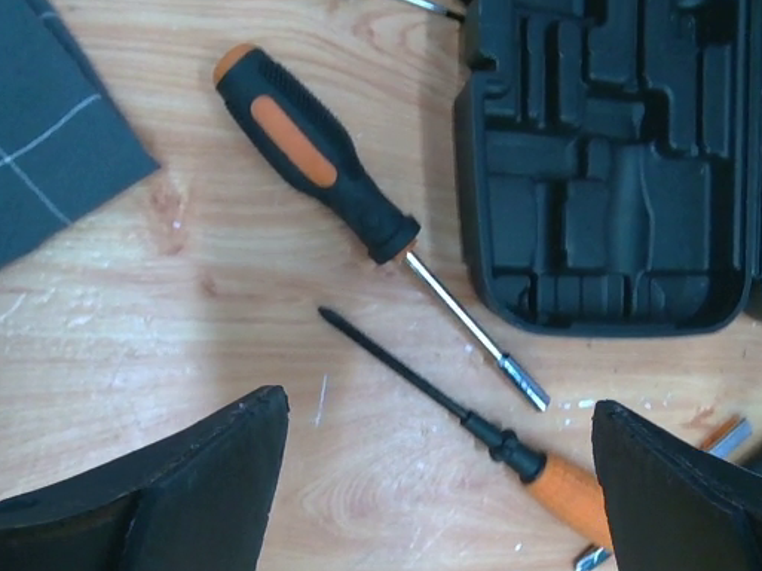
Question: In image pixel coordinates, with x growing rightward, does the thin screwdriver near (297, 134) have a smaller x value than the black-and-orange screwdriver near (422, 3)? Answer in JSON.
Answer: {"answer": "yes"}

Question: Does a push to the right in the image carry the thin screwdriver near (297, 134) away from or toward the black-and-orange screwdriver near (422, 3)? Answer in JSON.
Answer: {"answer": "toward"}

